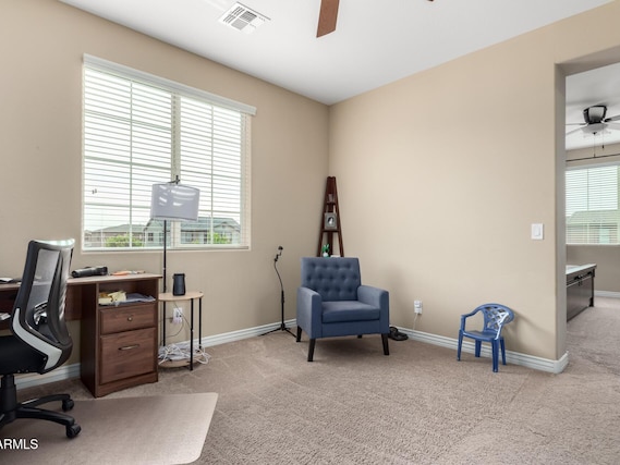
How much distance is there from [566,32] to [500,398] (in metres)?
2.99

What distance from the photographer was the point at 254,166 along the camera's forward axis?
4.08 m

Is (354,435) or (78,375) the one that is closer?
(354,435)

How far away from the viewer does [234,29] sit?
3.13 meters

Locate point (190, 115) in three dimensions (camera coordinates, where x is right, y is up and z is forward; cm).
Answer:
(-123, 120, 359)

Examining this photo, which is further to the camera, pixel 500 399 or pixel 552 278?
pixel 552 278

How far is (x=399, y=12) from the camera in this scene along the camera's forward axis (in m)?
2.87

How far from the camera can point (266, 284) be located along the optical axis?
13.8ft

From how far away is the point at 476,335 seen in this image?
3.12m

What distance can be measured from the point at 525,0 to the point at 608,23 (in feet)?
2.25

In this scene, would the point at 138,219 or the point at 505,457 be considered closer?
the point at 505,457

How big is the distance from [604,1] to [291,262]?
3.76 metres

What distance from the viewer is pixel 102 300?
100 inches

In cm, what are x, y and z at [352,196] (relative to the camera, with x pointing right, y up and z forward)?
(56, 48, 465)

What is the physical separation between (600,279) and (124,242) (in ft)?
26.9

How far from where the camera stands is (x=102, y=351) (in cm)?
248

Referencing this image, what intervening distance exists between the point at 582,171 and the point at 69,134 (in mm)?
8523

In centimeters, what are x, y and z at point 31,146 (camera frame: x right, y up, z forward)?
(-211, 65, 265)

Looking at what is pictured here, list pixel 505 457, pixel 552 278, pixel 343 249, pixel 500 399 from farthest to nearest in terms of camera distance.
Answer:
pixel 343 249 → pixel 552 278 → pixel 500 399 → pixel 505 457

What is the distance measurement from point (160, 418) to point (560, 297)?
3293 millimetres

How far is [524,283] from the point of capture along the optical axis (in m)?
3.16

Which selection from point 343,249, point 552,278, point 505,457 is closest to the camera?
point 505,457

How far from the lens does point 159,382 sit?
2.73 meters
